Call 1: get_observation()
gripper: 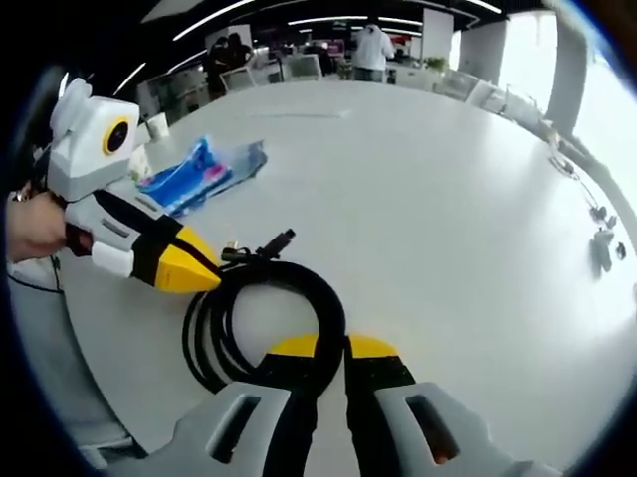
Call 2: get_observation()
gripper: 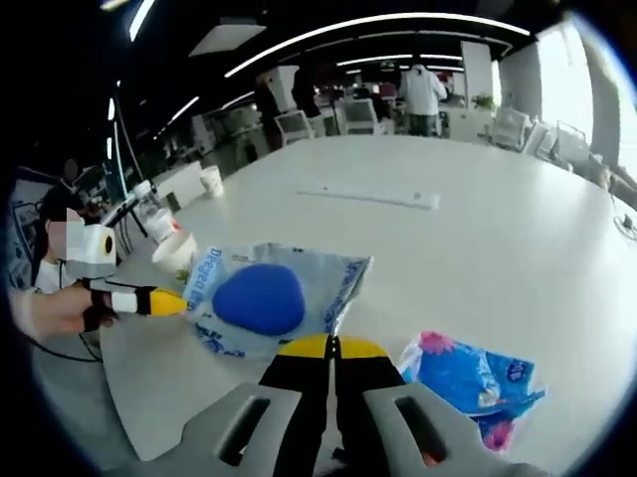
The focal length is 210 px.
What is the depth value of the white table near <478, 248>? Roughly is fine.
9 in.
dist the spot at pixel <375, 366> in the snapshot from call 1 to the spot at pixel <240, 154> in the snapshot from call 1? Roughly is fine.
12 in.
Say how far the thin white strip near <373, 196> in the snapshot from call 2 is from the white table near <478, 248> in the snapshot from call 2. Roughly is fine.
9 in.
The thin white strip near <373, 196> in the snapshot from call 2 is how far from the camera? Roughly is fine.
16 in.
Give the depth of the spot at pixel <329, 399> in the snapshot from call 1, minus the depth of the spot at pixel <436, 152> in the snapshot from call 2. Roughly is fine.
-18 in.
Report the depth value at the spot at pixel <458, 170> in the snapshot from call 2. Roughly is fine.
17 in.
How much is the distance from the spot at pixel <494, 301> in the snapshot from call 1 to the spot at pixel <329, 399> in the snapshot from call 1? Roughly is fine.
6 in.
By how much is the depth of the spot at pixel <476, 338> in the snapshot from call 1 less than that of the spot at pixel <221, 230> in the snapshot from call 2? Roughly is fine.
12 in.
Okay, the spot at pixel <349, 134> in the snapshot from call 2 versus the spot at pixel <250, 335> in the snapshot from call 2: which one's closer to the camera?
The spot at pixel <250, 335> in the snapshot from call 2.
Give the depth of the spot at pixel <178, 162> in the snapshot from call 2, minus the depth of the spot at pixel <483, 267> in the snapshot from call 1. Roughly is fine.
135 in.
